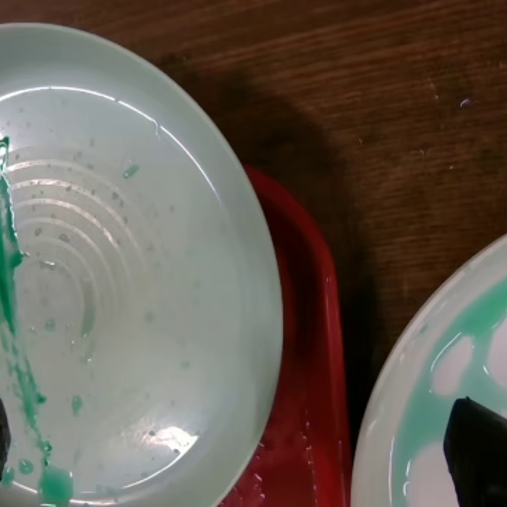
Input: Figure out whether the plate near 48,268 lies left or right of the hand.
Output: Left
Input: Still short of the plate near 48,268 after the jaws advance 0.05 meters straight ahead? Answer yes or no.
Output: Yes
